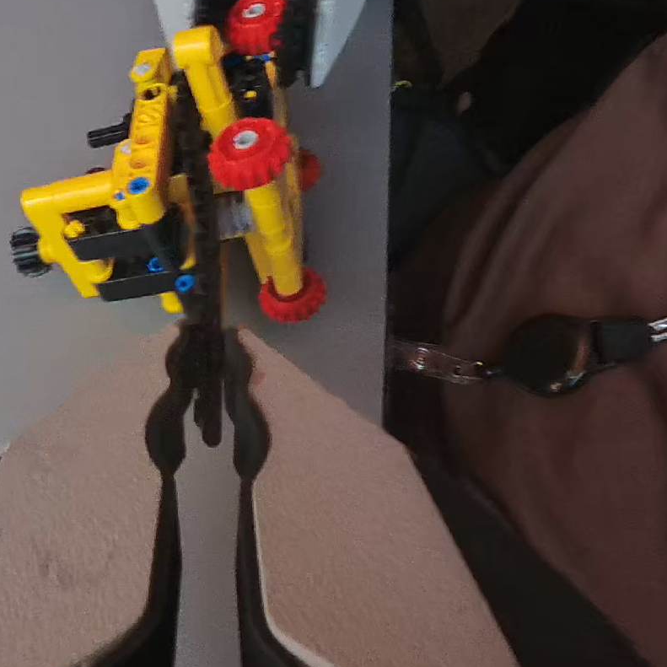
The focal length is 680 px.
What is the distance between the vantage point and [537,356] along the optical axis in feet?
0.885

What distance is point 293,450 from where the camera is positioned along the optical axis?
9.6 centimetres

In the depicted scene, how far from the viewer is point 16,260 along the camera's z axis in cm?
17.3

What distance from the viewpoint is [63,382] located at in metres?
0.181

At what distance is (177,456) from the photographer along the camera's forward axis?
0.352 feet

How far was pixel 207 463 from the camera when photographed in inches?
7.43
